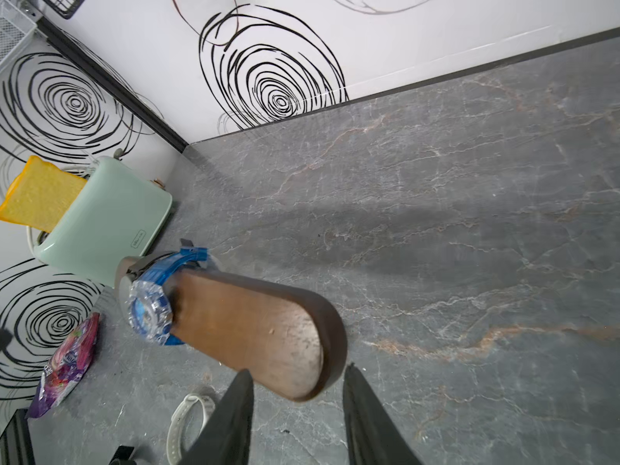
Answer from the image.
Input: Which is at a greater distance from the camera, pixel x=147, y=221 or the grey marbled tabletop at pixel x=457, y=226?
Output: pixel x=147, y=221
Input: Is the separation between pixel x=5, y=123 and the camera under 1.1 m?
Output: yes
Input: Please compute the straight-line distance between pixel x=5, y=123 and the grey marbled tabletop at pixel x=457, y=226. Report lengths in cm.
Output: 85.9 cm
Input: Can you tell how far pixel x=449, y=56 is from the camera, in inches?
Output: 14.3 in
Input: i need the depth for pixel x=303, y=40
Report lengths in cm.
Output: 41.4 cm
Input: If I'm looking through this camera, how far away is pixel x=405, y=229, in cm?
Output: 28.4 cm
